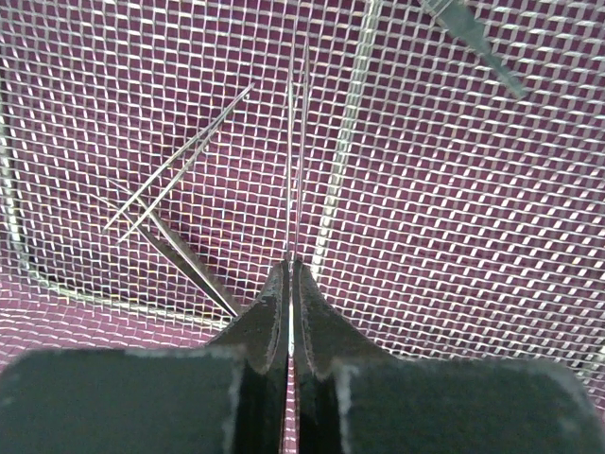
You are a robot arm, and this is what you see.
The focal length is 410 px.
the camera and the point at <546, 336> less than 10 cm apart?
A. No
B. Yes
A
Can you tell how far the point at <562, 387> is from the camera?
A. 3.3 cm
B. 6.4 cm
A
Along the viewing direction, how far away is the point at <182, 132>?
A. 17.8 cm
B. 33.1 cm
A
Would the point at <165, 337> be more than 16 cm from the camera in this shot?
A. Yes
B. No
A
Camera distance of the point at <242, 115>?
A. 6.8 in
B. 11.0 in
A
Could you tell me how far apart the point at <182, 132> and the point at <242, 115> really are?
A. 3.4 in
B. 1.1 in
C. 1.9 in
B
